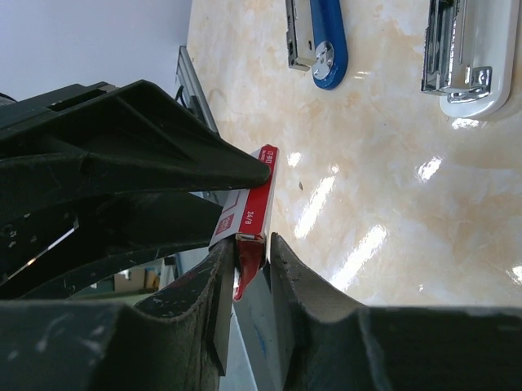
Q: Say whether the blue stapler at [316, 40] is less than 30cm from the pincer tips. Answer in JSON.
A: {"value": true}
